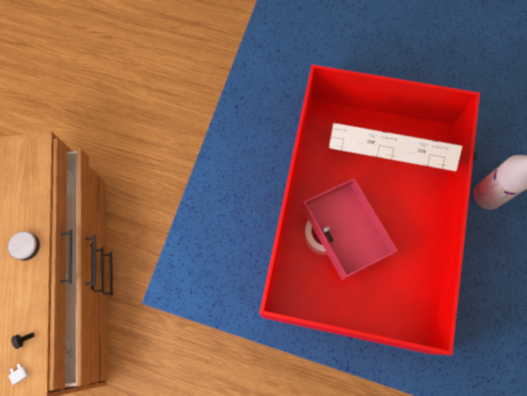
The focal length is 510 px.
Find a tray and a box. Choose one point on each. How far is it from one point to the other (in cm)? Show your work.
Tray: at (348, 228), depth: about 122.6 cm
Box: at (395, 147), depth: about 111.9 cm
Gap across the image: about 20.5 cm
Depth gap = 122.6 - 111.9 = 10.7 cm
Total distance = sqrt(gap across the image^2 + depth gap^2) = sqrt(20.5^2 + 10.7^2) = 23.1 cm
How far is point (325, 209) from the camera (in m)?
1.237
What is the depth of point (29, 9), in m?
2.372
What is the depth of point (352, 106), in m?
1.366
